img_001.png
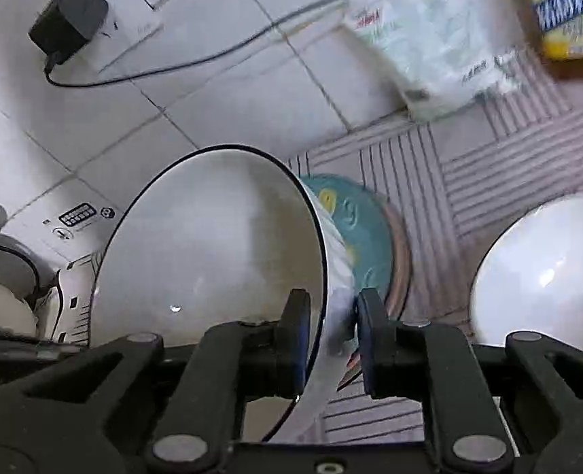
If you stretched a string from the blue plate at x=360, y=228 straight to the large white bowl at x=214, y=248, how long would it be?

About 219mm.

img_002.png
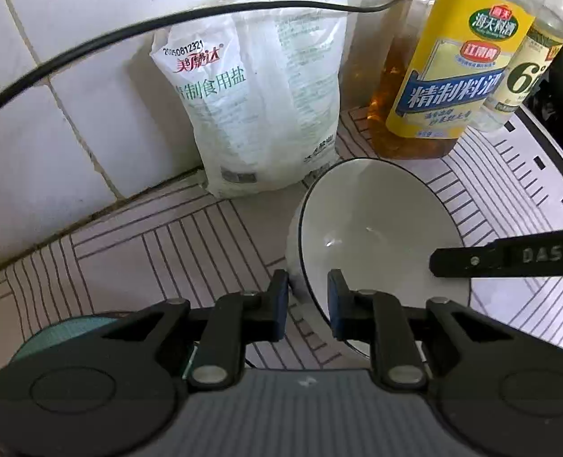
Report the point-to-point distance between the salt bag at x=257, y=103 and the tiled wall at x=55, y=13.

About 117mm.

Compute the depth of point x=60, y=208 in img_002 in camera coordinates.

About 217mm.

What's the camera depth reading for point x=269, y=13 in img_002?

About 139mm.

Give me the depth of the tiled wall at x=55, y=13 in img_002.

About 103mm.

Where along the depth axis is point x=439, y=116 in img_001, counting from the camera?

About 445mm.

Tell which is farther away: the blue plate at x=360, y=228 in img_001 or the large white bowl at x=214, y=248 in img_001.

The blue plate.

